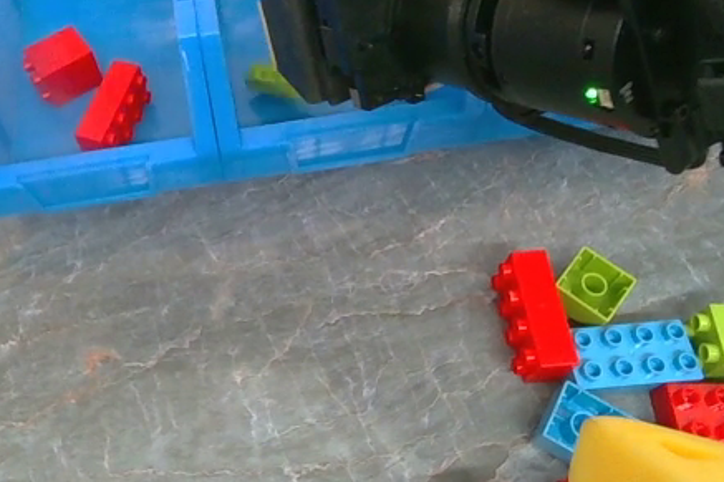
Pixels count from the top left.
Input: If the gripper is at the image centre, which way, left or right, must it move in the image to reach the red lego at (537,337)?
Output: right
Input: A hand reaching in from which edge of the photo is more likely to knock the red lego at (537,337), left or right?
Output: right
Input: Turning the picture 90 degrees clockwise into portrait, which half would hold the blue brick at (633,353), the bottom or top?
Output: bottom
